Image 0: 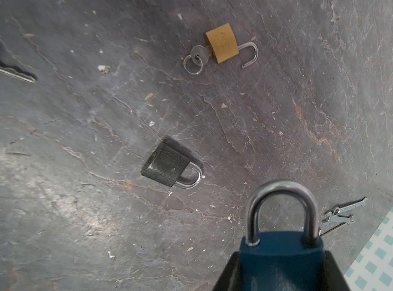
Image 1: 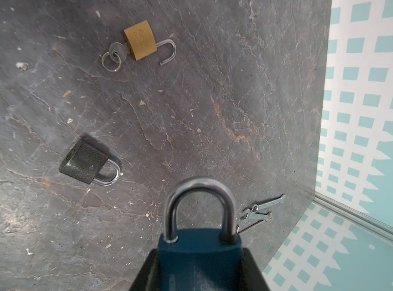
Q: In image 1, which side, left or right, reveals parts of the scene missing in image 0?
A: right
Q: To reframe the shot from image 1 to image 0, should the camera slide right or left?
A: left
